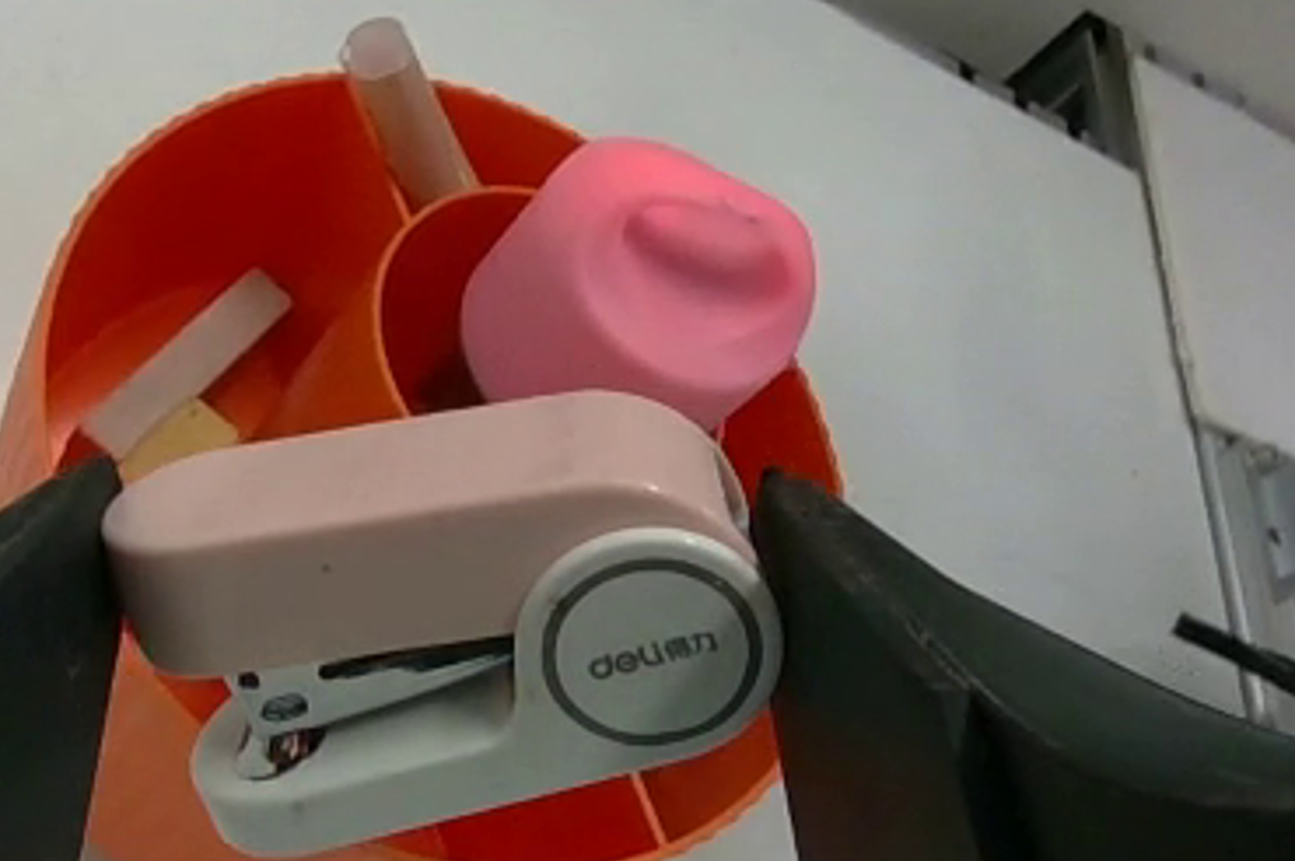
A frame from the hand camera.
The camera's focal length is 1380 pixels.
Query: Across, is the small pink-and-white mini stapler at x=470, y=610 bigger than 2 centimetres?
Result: Yes
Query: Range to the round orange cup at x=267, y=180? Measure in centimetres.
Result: 26.0
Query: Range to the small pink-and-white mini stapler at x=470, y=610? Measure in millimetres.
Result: 129
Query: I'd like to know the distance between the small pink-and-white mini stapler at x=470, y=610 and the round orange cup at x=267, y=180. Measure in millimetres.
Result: 148
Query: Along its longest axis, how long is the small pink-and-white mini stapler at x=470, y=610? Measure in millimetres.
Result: 56
